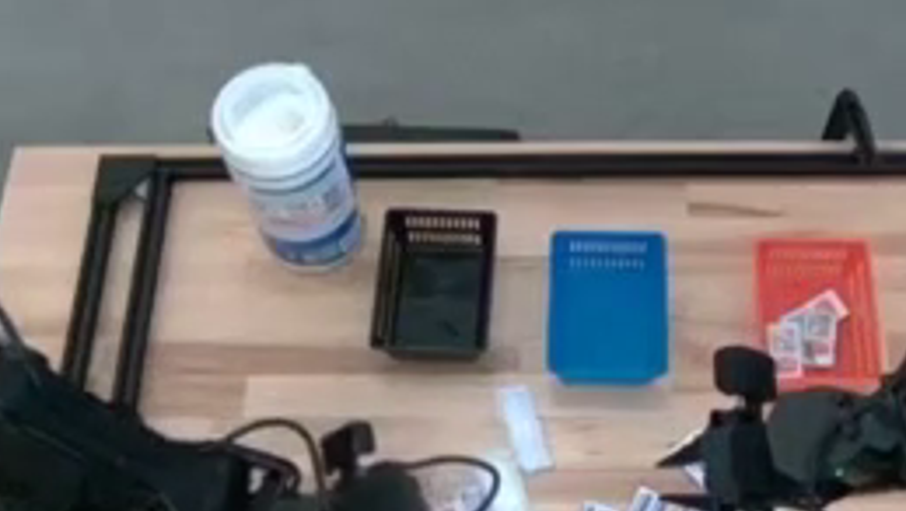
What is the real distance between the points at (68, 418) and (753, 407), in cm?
49.7
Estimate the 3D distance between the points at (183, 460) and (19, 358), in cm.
14.5
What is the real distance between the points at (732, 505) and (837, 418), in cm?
10.7
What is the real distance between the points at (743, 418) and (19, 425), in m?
0.51
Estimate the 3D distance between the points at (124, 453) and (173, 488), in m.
0.05
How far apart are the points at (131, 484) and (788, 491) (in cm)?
47.0
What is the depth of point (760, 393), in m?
0.87
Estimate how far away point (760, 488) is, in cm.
79.5
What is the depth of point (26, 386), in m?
0.72
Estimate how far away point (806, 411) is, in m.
0.74
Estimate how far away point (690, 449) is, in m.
0.89
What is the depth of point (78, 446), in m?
0.75
